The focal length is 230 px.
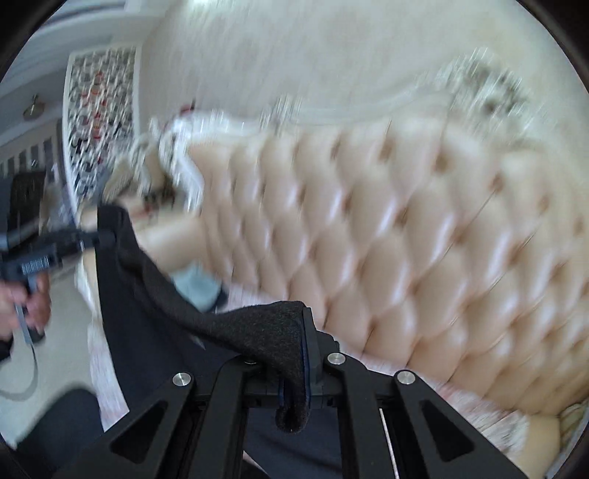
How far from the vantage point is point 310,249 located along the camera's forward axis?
23.12 inches

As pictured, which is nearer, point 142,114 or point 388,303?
point 388,303

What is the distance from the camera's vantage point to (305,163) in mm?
572

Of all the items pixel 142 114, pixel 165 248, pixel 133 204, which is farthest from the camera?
pixel 142 114

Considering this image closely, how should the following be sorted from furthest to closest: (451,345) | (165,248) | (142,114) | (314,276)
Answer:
(142,114) > (165,248) > (314,276) > (451,345)

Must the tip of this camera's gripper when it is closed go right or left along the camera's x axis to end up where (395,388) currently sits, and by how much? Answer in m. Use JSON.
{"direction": "right", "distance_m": 0.033}

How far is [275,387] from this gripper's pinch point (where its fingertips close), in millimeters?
63

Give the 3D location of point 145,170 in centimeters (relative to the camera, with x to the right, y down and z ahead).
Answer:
(-98.8, -55.9, 124.1)

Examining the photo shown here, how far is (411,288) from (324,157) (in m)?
0.379

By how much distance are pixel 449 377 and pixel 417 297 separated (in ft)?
0.836

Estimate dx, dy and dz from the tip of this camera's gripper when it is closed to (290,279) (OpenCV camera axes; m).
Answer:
(-0.001, 0.041, 0.521)

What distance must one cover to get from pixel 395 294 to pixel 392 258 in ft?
0.271

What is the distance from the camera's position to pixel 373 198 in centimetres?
46.2

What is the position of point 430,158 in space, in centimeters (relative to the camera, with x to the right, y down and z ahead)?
(29.8, -20.0, 38.7)

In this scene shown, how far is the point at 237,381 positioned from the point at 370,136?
0.562 m

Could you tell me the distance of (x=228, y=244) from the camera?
78.7 centimetres

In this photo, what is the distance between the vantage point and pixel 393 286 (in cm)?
46.1

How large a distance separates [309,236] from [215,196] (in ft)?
1.362

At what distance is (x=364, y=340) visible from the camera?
1.764 ft

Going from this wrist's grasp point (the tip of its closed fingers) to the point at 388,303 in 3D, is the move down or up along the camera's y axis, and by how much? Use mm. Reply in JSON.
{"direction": "down", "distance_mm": 80}

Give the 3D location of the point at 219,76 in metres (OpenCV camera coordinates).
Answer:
(-0.376, -0.928, 0.888)

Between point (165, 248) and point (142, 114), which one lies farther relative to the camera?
point (142, 114)

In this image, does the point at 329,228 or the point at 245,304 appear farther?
the point at 245,304

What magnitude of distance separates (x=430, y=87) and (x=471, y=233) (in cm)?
41.8

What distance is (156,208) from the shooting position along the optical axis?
1.257m

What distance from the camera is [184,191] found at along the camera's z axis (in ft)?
2.772

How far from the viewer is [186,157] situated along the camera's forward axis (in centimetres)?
80.9
